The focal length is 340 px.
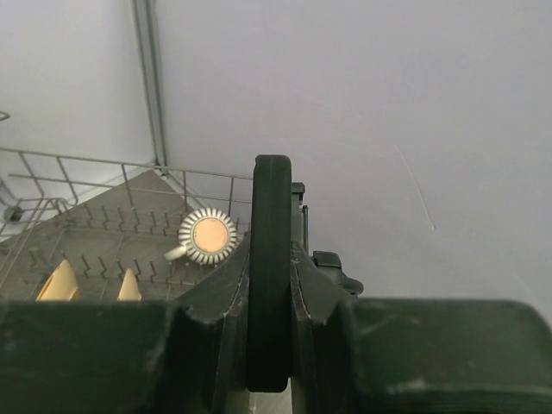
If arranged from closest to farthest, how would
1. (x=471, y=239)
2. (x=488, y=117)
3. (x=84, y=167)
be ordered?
1. (x=488, y=117)
2. (x=471, y=239)
3. (x=84, y=167)

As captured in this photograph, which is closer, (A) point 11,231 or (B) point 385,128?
(B) point 385,128

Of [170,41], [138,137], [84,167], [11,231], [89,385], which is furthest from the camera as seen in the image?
[138,137]

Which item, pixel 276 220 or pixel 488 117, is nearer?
pixel 276 220

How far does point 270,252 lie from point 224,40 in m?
0.491

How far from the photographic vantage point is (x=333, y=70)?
408mm

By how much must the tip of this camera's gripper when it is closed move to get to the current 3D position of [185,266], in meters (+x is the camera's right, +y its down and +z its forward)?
(-0.176, 0.097, 0.503)

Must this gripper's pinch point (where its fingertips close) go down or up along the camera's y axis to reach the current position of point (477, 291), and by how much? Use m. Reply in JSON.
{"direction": "down", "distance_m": 0.089}

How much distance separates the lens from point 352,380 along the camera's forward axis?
3.5cm

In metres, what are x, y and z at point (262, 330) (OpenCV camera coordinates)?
(-0.004, 0.034, 0.093)

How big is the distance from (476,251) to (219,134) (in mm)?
462

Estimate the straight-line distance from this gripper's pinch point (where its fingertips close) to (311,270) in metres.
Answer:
0.048

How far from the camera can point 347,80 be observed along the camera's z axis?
401 millimetres

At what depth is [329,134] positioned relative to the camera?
460mm

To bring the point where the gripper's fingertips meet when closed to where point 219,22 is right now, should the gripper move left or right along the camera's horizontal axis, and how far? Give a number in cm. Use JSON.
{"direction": "left", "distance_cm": 8.3}

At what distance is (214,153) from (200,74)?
155 mm

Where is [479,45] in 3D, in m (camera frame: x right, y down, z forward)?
(0.179, -0.143, 0.296)

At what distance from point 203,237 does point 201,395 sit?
1.702 ft

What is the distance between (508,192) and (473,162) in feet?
0.149

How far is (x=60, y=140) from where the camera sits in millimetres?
639

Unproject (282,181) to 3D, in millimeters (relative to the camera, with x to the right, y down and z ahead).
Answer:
(2, -8, 111)

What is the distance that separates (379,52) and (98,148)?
605 millimetres

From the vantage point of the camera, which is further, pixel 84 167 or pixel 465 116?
pixel 84 167

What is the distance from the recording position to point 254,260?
0.100 metres

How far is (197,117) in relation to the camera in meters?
0.663

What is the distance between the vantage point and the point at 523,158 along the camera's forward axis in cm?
31.6

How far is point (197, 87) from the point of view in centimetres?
61.2
